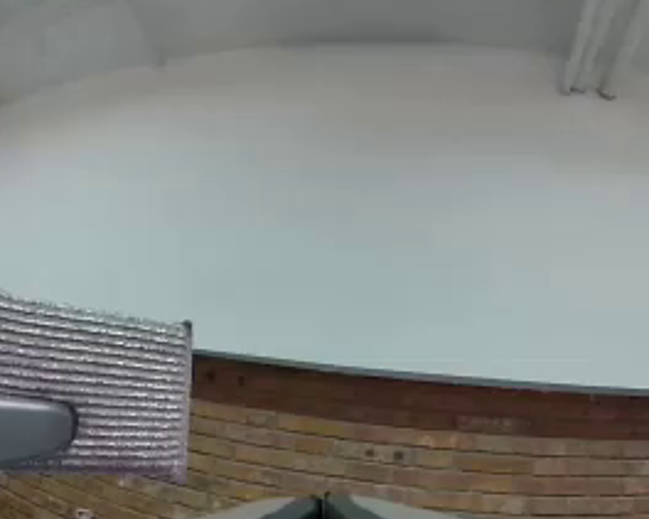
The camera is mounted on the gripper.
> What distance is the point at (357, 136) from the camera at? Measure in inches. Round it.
Roughly 59 in.
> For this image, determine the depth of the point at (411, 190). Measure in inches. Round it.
Its depth is about 52 in.
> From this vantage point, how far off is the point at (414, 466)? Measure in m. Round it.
The point at (414, 466) sits about 0.98 m away.
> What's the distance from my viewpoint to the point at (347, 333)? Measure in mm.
Its depth is about 1083 mm.
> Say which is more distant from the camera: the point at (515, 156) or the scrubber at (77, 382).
The point at (515, 156) is the more distant one.
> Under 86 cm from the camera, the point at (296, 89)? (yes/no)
No.
